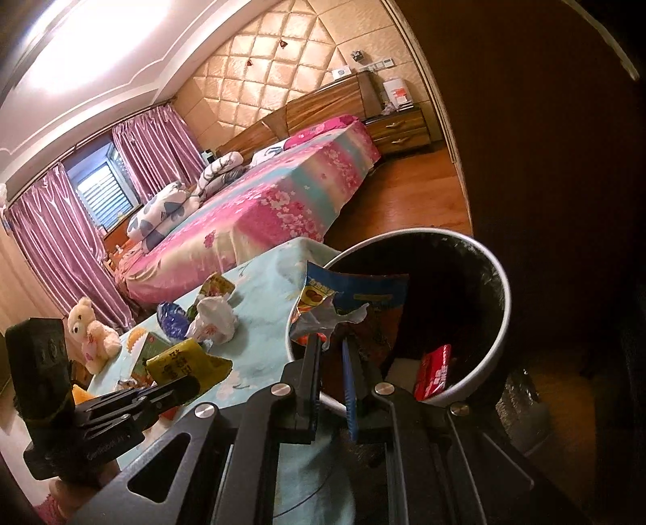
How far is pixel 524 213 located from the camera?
0.900 feet

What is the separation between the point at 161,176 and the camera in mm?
2305

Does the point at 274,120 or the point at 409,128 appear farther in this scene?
the point at 274,120

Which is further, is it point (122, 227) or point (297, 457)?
point (122, 227)

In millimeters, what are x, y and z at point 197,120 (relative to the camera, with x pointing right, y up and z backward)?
(-1718, 2069, -2456)

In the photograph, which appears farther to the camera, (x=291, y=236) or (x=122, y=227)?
(x=122, y=227)

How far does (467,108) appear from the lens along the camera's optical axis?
0.219 m

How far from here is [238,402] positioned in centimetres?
21.9

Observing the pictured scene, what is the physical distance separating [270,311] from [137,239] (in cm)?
188.0

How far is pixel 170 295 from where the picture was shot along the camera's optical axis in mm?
1121

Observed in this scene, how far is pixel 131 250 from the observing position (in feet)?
6.241

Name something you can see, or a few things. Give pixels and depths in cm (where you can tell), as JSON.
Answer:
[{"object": "yellow wrapper", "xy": [182, 364], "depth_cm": 14.2}, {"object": "torn blue-and-red snack wrapper", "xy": [355, 295]}, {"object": "red packet", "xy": [434, 372]}, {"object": "teddy bear", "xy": [93, 331]}]

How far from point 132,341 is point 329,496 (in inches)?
18.49

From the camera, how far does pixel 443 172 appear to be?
4.781 ft

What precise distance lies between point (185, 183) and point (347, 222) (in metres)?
2.397

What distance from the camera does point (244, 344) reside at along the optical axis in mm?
282

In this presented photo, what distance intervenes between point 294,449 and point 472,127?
1.275 feet

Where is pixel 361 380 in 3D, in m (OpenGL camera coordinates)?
(0.011, -0.034, -0.079)
